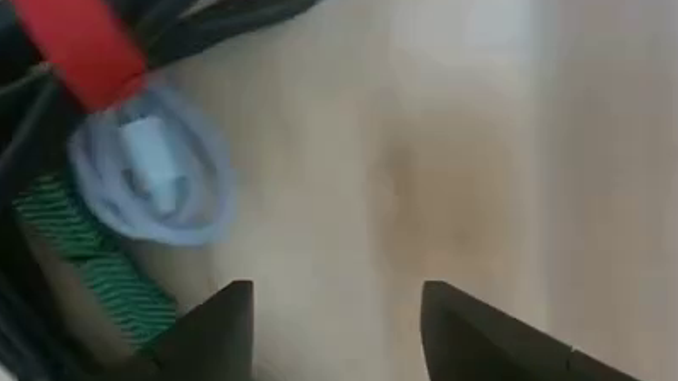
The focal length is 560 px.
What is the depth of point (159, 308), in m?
0.143
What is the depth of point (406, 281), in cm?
15.0
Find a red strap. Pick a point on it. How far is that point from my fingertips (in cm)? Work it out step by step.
Where the fingertips would meet: at (339, 300), depth ≈ 10.9 cm
Red strap: at (74, 26), depth ≈ 9.8 cm
Forward = object depth - fingertip depth = 9.8 - 10.9 = -1.1 cm
Right of the fingertips ≈ -4.8 cm
Down from the fingertips ≈ -5.0 cm
Distance = √(forward² + right² + down²) = √((-1.1)² + (-4.8)² + (-5.0)²) = 7.0 cm
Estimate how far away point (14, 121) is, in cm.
10.3
